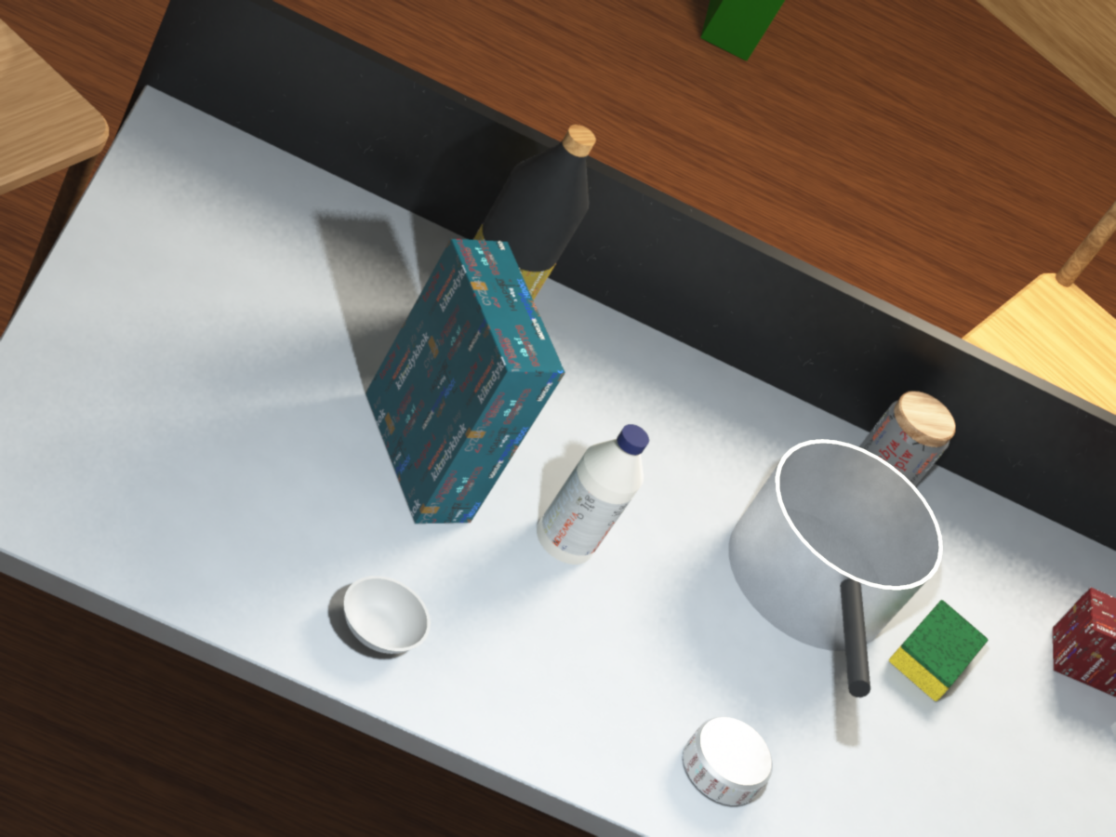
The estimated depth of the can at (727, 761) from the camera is 2.3 m.
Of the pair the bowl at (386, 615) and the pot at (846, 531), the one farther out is the pot.
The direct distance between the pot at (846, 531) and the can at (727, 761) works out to 0.4 m.
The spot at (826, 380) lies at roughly 2.7 m from the camera.
